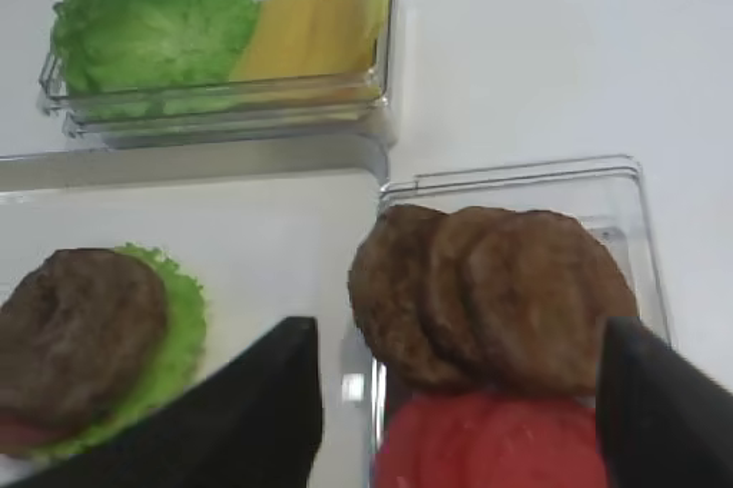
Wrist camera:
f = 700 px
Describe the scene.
Burger ingredients are set out on a white surface, with brown patties and red slices in one clear container and green and yellow pieces in another. On the left, a patty sits on a green lettuce leaf. Two dark, blurry gripper fingers show at the bottom of the view.

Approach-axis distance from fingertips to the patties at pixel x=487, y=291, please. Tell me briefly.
Approx. 0.173 meters.

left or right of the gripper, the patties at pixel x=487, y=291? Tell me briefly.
right

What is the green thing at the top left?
Lettuce

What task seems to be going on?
Assembling a burger

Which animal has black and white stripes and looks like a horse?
A zebra

